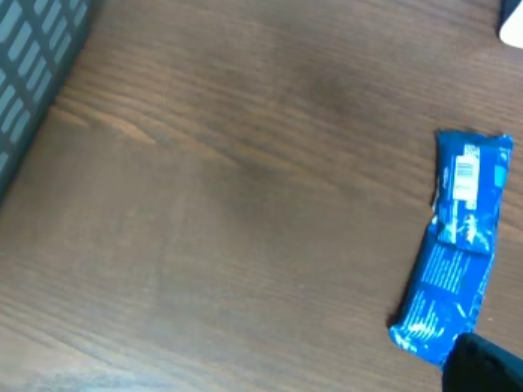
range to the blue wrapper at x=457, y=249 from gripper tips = 13.4 inches
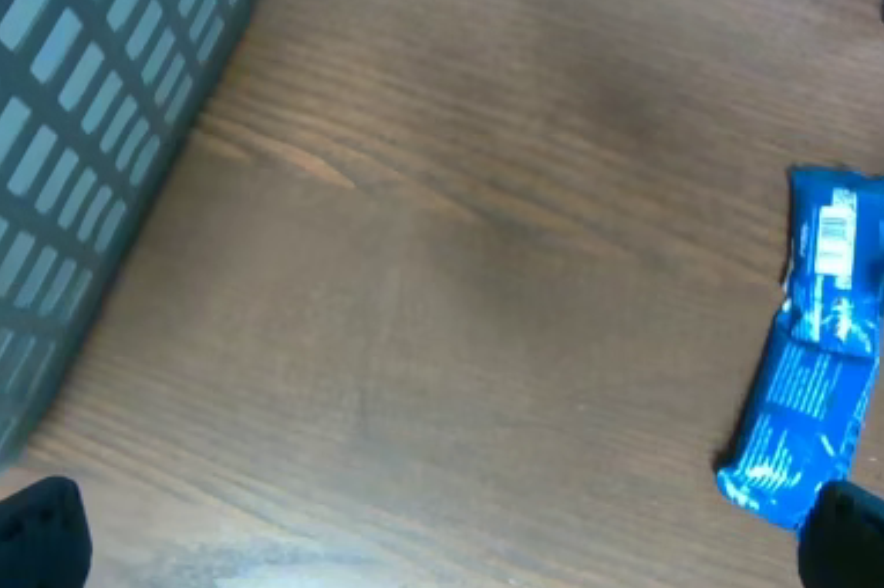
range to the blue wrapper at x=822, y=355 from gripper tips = 13.4 inches
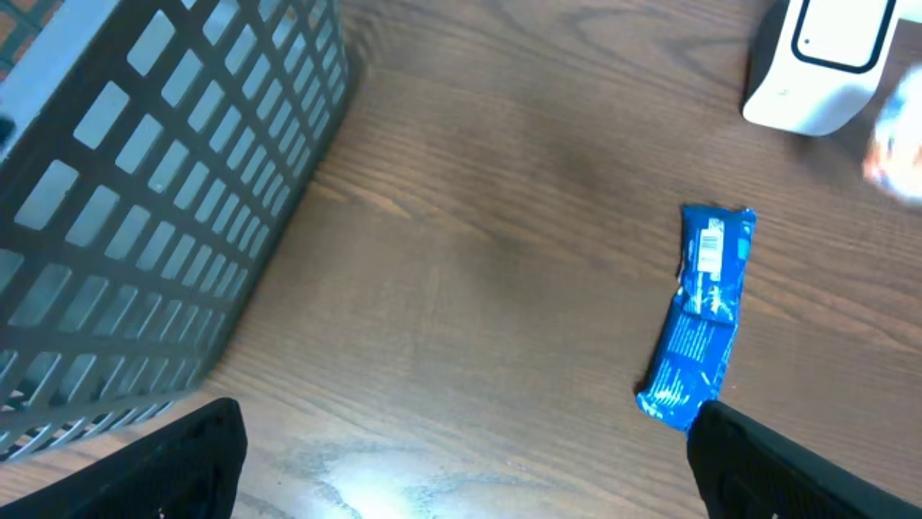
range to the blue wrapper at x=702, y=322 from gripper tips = 13.4 inches
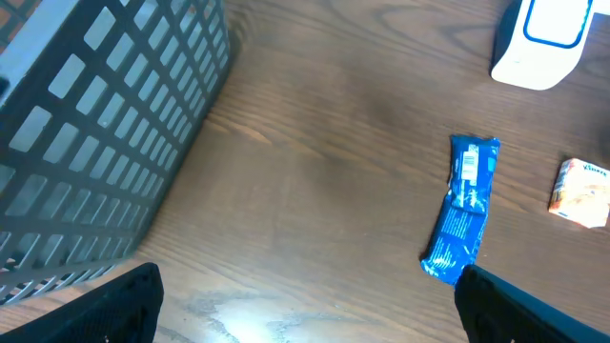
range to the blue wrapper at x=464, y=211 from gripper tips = 13.4 inches
